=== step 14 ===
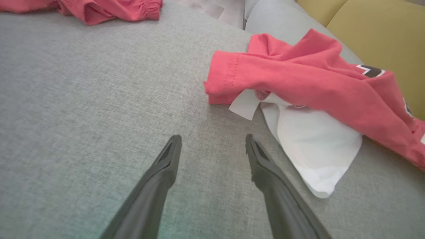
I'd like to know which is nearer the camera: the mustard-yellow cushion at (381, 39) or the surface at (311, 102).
The surface at (311, 102).

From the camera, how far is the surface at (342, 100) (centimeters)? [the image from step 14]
13.4 cm.

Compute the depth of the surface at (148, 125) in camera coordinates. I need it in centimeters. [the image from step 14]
12.3 cm.

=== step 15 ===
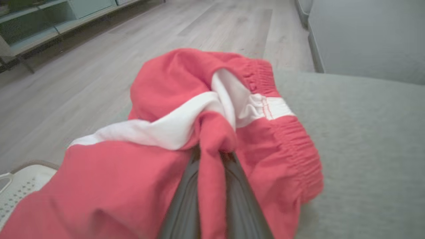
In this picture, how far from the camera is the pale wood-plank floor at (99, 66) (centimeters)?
104.7 cm.

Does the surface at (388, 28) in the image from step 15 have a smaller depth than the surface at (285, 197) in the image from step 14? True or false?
False.

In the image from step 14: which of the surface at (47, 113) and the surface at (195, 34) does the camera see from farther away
The surface at (195, 34).

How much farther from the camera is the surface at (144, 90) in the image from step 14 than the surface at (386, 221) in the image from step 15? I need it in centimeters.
4.9 cm.

